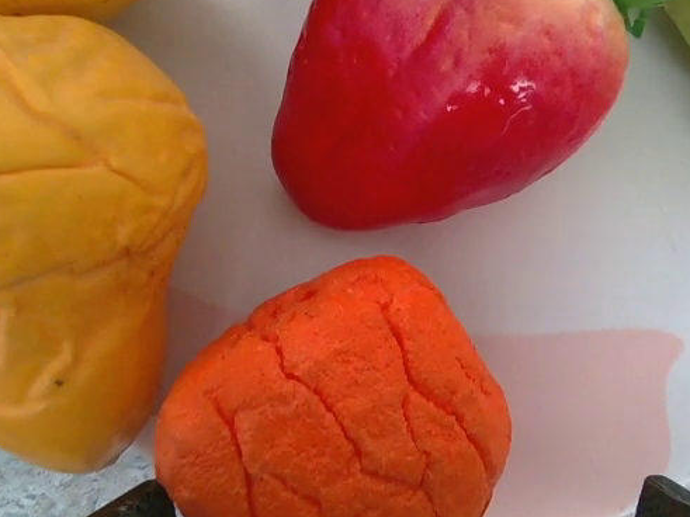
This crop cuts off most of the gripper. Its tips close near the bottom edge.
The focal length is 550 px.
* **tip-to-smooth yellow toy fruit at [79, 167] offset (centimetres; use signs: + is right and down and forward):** -4.7, -5.6, 1.0
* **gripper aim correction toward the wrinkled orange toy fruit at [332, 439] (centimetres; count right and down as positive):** -1.1, -1.9
